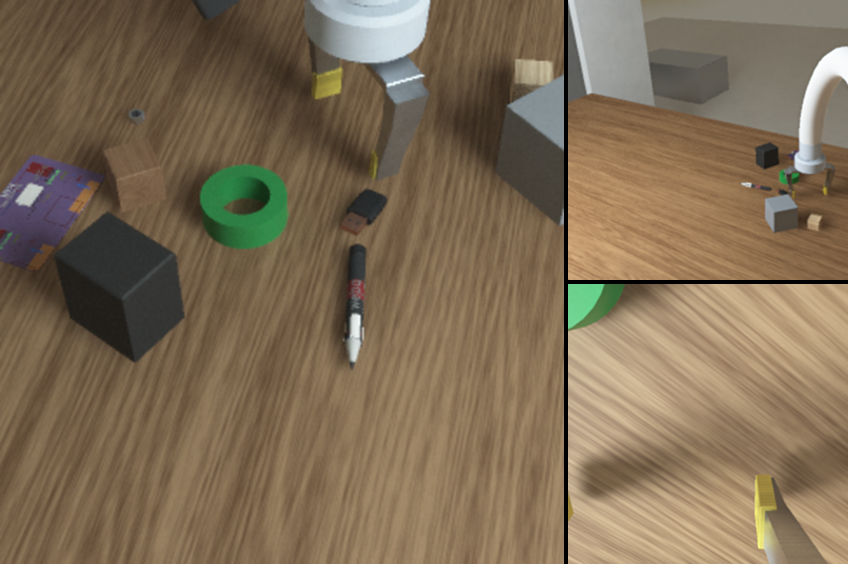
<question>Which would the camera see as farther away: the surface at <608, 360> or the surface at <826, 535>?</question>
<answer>That would be the surface at <826, 535>.</answer>
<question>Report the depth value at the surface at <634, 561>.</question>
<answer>That's 157 mm.</answer>
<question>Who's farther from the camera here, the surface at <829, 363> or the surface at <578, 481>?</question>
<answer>I think the surface at <578, 481>.</answer>
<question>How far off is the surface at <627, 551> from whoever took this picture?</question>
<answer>It's 155 mm away.</answer>
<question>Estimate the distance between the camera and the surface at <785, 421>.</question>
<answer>125 mm or so.</answer>
